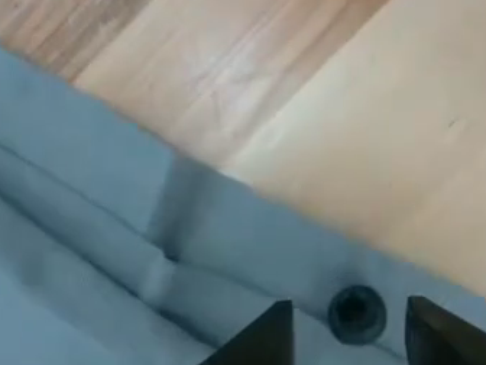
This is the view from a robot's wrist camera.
> Q: distance between the grey cloth located at (12, 293) and the small dark berry located at (355, 313), in mm?
90 millimeters
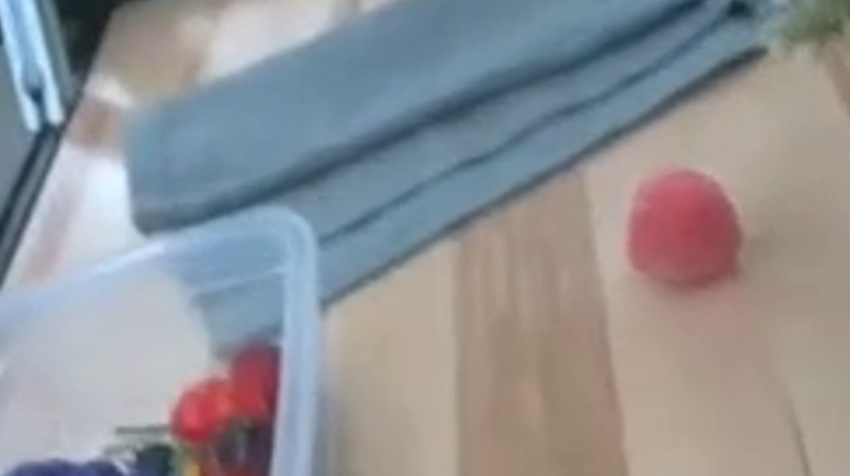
> Q: distance between the grey cloth located at (456, 99) and the lone berry located at (683, 232), in mm?
144 millimeters
